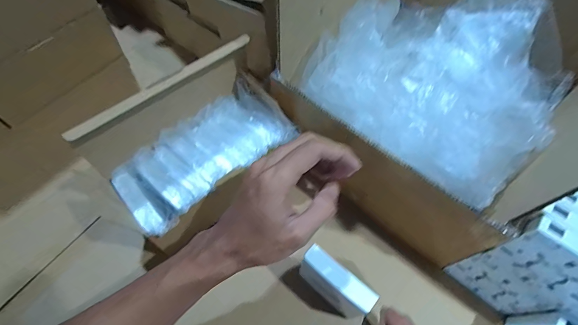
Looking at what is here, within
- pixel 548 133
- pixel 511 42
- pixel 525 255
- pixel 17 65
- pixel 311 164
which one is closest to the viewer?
pixel 311 164

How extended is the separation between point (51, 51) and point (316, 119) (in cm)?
41.5

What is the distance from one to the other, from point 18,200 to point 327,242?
428mm

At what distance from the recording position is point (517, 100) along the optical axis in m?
0.412

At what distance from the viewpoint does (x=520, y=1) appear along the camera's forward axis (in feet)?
1.343

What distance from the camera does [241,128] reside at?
40.0 cm

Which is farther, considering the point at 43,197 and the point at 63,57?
the point at 63,57

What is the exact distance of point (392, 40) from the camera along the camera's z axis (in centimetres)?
48.1

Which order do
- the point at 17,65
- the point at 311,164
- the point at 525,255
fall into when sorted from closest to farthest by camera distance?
the point at 311,164 < the point at 525,255 < the point at 17,65

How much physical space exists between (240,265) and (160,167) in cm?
17.0

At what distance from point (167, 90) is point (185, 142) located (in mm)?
83

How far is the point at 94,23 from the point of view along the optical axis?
49.5 cm

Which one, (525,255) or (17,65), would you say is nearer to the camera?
(525,255)

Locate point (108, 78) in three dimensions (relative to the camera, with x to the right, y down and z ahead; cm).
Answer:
(-32.2, -15.0, 57.4)

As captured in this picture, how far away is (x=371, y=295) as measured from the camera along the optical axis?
32.9 centimetres

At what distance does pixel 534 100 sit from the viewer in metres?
0.411

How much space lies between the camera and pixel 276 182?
253mm

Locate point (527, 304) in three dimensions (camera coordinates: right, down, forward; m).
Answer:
(0.273, 0.163, 0.368)

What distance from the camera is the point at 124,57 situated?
22.52 inches

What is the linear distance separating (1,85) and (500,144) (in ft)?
2.194

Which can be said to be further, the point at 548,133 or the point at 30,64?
the point at 30,64

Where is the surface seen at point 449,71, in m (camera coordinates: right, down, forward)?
(0.225, -0.127, 0.449)

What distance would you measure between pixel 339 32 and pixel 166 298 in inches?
13.66
